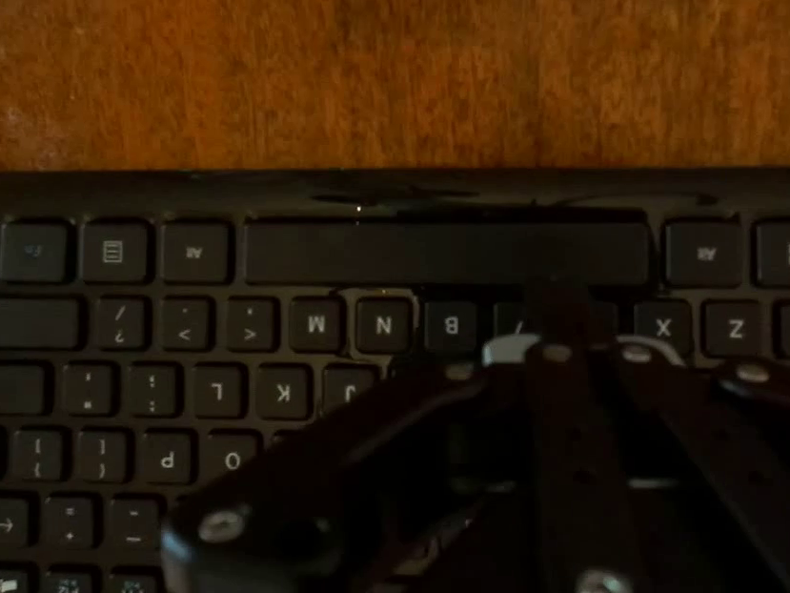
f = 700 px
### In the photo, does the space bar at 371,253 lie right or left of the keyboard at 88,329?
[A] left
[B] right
B

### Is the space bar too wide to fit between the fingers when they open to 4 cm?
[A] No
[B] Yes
A

